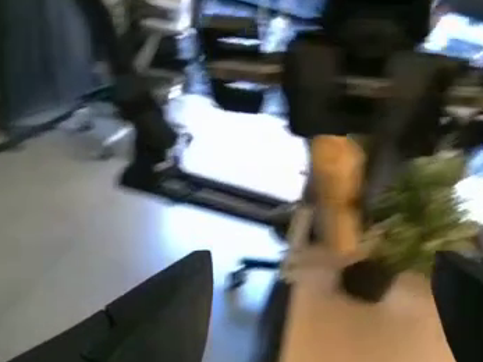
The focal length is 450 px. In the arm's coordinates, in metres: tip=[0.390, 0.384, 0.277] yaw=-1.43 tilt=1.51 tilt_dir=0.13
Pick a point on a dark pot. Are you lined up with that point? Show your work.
Dark pot: at (368, 277)
Spot straight below the gripper: below the picture
Offset right in the picture ~ 0.128 m
Offset up in the picture ~ 0.361 m
Picture right, in the arm's axes = (cos(yaw), sin(yaw)) = (cos(-1.43), sin(-1.43)) = (0.140, -0.990)
Picture up, in the arm's axes = (-sin(yaw), cos(yaw)) = (0.990, 0.140)
Move = offset right * picture right + offset up * picture up = 0.128 * (0.140, -0.990) + 0.361 * (0.990, 0.140) = (0.375, -0.076) m
New position = tip + move = (0.390, 0.384) + (0.375, -0.076) = (0.765, 0.308) m
Length of the move = sqrt(0.375**2 + (-0.076)**2) = 0.383 m
Lined up (within 0.02 m)? 0.383 >= 0.02, so no
